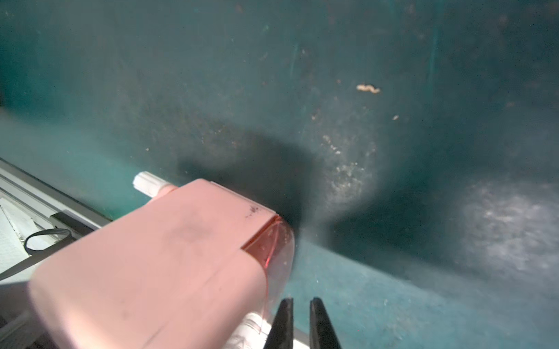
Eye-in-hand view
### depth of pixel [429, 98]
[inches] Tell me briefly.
In this image, the depth of pixel [429, 98] is roughly 2.9 inches.

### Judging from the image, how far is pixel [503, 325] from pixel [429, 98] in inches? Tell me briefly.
A straight line from pixel [503, 325] to pixel [429, 98] would be 3.5 inches long.

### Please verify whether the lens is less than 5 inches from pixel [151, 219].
yes

